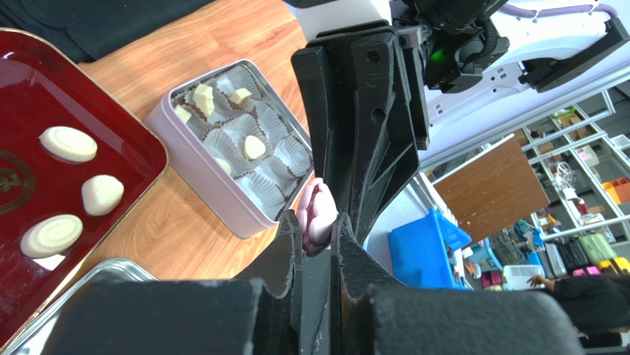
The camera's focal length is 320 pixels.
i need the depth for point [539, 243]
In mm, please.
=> 3577 millimetres.
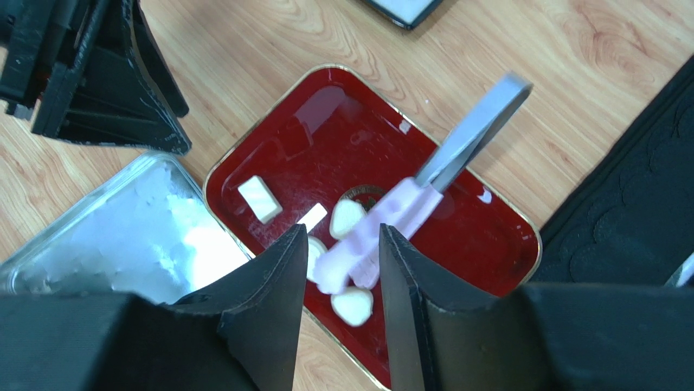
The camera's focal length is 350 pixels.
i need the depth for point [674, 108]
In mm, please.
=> 284 millimetres.
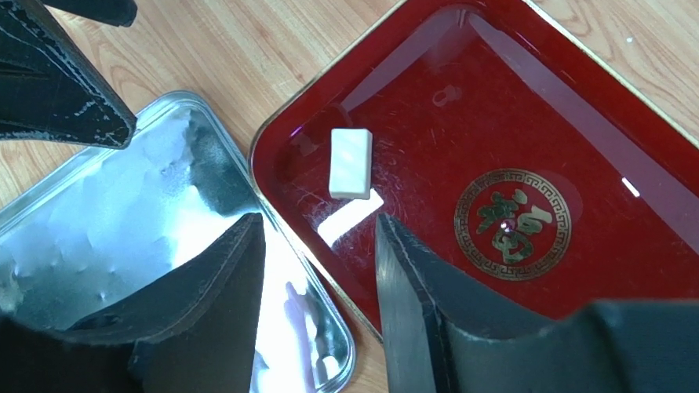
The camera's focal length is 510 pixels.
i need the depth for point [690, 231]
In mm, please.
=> 245 millimetres.
